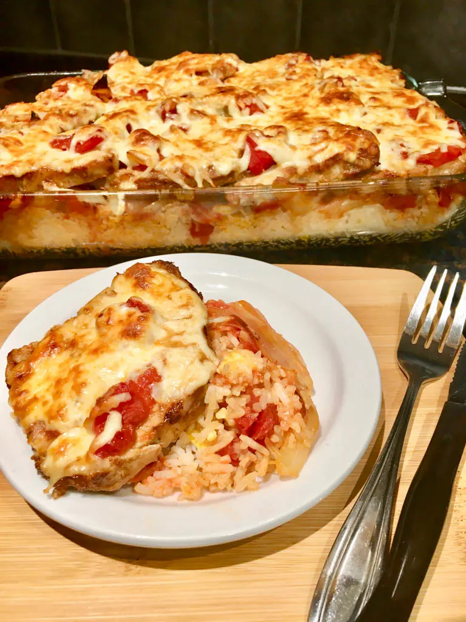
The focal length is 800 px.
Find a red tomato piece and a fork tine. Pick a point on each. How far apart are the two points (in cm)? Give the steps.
Red tomato piece: at (440, 156), depth ≈ 56.5 cm
Fork tine: at (419, 304), depth ≈ 45.6 cm
Offset in the image plane ≈ 11.3 cm
Depth offset = 56.5 - 45.6 = 10.9 cm
Straight-line distance = sqrt(offset in the image plane^2 + depth offset^2) = sqrt(11.3^2 + 10.9^2) = 15.7 cm
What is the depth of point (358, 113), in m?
0.62
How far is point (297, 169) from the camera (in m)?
0.55
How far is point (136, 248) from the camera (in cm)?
55.6
